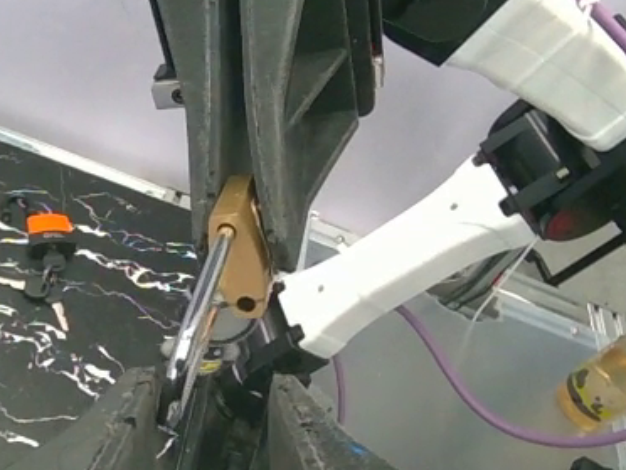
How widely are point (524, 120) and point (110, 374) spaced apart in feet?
1.35

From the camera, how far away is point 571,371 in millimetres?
945

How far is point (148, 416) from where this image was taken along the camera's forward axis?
0.12 metres

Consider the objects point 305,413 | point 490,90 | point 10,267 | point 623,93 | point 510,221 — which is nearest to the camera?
point 305,413

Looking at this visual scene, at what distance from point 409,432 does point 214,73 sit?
640mm

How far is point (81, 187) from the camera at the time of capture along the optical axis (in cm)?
79.3

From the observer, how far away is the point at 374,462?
0.09m

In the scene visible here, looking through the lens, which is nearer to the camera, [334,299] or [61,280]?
[334,299]

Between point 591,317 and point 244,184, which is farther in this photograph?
point 591,317

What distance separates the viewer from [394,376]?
808 mm

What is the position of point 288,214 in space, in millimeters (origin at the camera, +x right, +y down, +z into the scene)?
(-7, -5, 189)

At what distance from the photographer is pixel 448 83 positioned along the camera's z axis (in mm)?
781

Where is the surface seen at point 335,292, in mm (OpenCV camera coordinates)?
(16, 46, 585)

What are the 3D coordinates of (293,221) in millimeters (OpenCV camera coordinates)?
(-6, -3, 193)

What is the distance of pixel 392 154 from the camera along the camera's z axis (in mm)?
853

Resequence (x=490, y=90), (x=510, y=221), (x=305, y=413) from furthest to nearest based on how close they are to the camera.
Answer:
(x=490, y=90) → (x=510, y=221) → (x=305, y=413)

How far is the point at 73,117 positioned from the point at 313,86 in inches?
26.45

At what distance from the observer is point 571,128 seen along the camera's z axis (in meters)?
0.47

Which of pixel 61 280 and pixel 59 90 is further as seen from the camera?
pixel 59 90

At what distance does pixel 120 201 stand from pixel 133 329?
6.69 inches

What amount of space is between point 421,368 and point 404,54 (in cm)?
33.9

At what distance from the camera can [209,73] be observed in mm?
193

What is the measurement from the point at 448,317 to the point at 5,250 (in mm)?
523
